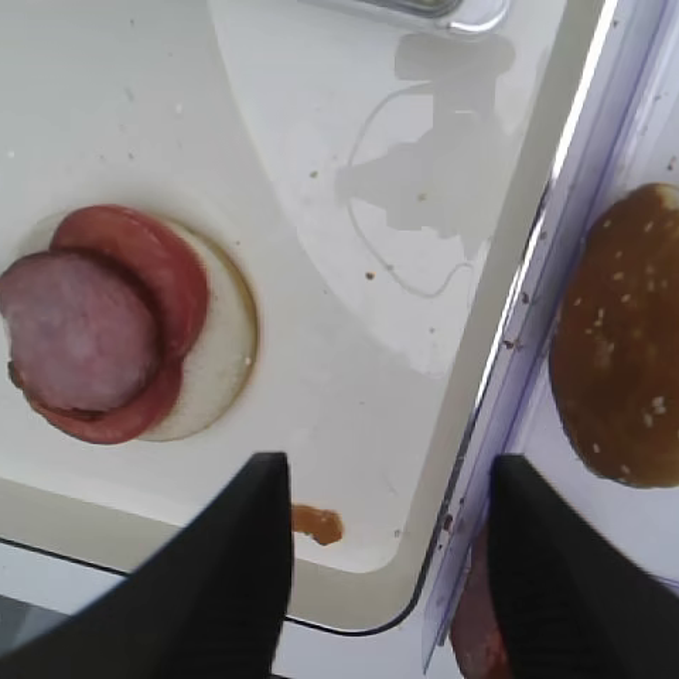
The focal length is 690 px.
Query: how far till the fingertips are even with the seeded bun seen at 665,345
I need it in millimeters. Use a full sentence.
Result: Projected onto the approach axis, the distance from the fingertips to the seeded bun seen at 665,345 comes to 51 millimeters.
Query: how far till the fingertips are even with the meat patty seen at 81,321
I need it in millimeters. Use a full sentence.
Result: Projected onto the approach axis, the distance from the fingertips to the meat patty seen at 81,321 comes to 113 millimeters.
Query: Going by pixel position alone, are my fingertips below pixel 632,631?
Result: No.
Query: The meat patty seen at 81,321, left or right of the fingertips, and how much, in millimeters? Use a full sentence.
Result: Measured left/right from the fingertips, the meat patty seen at 81,321 sits 101 millimeters left.
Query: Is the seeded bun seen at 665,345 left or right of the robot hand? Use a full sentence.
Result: To center on the seeded bun seen at 665,345, the arm must translate right.
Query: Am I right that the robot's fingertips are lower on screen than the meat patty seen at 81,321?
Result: Yes.
